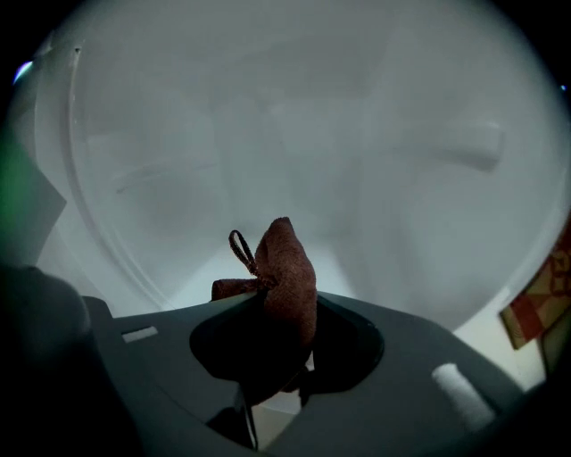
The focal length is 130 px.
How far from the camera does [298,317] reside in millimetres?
71

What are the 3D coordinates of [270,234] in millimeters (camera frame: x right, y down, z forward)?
(-13, 7, 102)

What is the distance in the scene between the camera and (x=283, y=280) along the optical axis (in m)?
0.08

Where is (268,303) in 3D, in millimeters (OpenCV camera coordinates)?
(-12, 50, 78)

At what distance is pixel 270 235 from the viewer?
0.10 metres

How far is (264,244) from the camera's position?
103 millimetres

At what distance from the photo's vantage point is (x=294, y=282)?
0.08 metres

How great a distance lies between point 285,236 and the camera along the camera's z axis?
0.318 feet

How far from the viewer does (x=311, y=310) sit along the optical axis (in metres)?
0.07

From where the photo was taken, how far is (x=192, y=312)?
2.07 inches

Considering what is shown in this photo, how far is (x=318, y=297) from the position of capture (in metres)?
0.08

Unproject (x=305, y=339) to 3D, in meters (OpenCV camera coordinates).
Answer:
(0.011, 0.074, 0.071)

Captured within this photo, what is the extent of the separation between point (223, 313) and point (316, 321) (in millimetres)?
57
